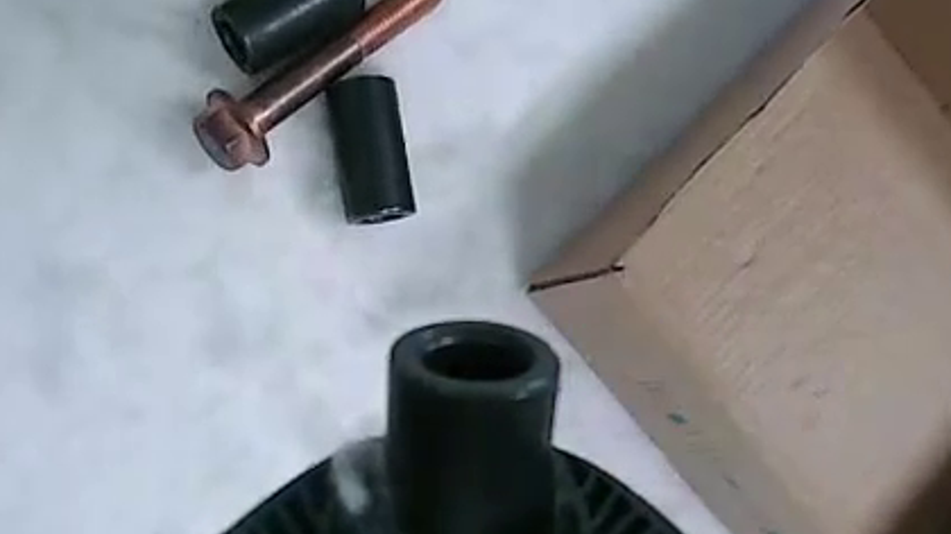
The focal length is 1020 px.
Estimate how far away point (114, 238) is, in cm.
23.6
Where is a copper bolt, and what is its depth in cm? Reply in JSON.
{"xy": [320, 62], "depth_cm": 24.3}
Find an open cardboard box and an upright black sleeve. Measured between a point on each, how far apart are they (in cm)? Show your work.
Open cardboard box: pixel (734, 424), depth ≈ 23.1 cm
Upright black sleeve: pixel (472, 428), depth ≈ 11.2 cm
Difference across the image ≈ 5.7 cm
Depth difference = 23.1 − 11.2 = 11.9 cm
Distance = √(difference across the image² + depth difference²) = √(5.7² + 11.9²) = 13.2 cm
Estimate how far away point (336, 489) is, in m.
0.124
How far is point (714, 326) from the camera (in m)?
0.281
